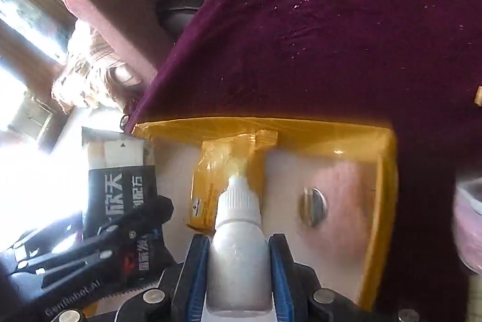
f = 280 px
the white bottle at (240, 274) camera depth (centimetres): 10
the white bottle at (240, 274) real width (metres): 0.02
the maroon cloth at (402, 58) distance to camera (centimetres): 19
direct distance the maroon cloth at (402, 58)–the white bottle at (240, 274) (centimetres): 21
